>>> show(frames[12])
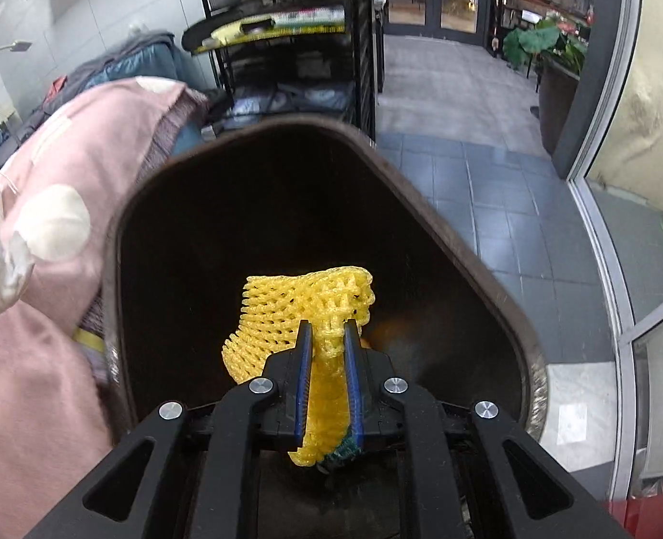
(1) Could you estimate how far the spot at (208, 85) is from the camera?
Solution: ~107.1 centimetres
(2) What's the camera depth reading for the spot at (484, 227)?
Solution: ~95.4 centimetres
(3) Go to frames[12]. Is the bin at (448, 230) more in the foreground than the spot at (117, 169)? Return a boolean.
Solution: True
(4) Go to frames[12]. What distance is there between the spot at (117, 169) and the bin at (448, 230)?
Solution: ~27.5 centimetres
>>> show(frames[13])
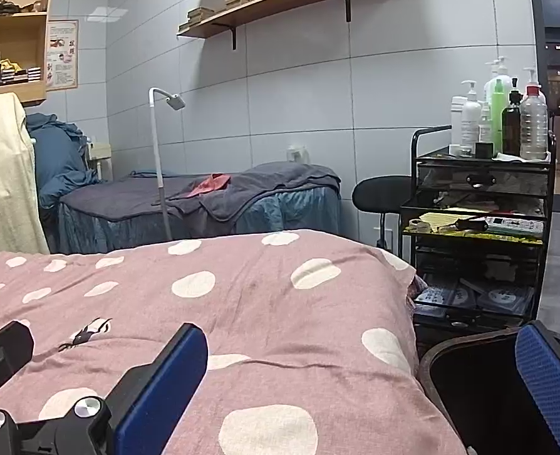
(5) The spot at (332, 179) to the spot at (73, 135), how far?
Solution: ~219.8 centimetres
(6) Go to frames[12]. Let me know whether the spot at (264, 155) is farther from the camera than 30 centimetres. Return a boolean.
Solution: False
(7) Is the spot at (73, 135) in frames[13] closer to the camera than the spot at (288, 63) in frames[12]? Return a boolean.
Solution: False
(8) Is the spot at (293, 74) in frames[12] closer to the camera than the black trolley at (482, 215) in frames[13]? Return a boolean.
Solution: True
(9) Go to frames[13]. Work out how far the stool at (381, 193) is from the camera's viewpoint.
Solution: ~128.7 centimetres
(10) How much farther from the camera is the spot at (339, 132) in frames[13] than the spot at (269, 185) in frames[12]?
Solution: 129.8 centimetres
